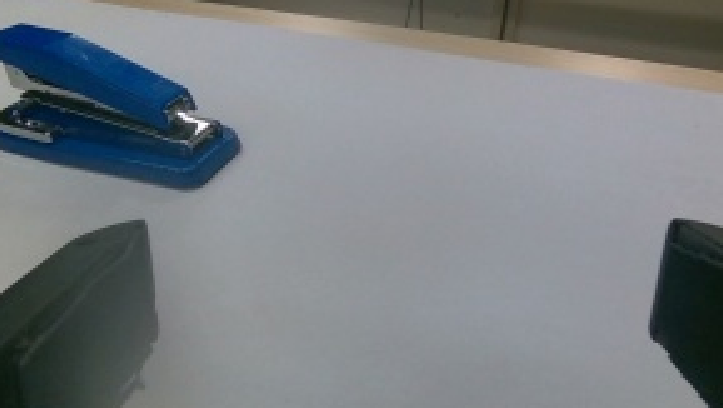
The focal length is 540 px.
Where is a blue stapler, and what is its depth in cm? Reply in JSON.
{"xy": [98, 118], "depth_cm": 27.8}
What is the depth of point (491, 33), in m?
1.461
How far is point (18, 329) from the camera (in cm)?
6.0
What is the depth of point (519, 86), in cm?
36.1
